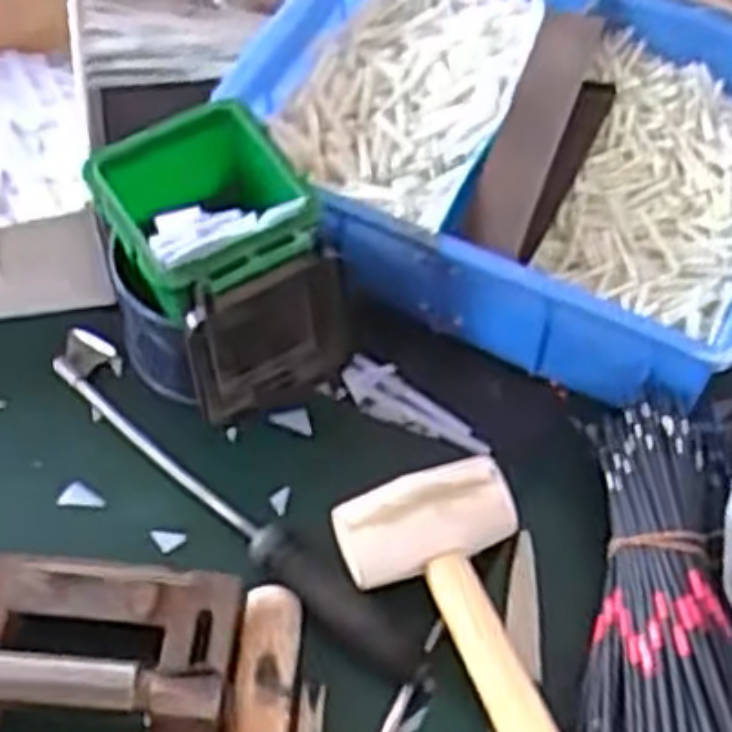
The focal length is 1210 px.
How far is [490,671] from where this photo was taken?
21.24 inches

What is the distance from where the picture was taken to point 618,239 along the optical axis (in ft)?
2.074

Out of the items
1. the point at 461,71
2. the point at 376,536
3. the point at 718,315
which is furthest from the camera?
the point at 461,71

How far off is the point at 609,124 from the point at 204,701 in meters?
0.370

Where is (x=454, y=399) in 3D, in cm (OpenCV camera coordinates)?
(4.6, 1.8, 64.1)

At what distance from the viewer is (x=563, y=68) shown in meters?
0.619

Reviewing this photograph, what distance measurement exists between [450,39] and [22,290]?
0.273 m

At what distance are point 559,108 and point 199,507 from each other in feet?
0.874

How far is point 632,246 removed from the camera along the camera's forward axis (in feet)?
2.067

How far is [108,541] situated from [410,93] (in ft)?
0.967

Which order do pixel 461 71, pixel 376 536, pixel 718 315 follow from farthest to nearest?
pixel 461 71 > pixel 718 315 > pixel 376 536

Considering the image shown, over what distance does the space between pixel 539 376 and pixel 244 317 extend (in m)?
0.164

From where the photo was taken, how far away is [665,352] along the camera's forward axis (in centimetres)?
57.3

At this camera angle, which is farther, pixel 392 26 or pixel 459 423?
pixel 392 26

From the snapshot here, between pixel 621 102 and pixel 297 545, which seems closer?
pixel 297 545

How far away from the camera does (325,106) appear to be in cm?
67.7

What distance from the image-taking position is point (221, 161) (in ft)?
1.910

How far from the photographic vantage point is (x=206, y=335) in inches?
22.67

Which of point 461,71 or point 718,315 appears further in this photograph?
point 461,71

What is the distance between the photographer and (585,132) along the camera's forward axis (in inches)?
25.67

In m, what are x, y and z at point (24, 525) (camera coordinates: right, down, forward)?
(-0.173, 0.081, 0.604)

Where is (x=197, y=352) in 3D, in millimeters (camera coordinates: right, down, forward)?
(-82, -6, 587)

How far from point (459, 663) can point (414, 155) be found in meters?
0.277
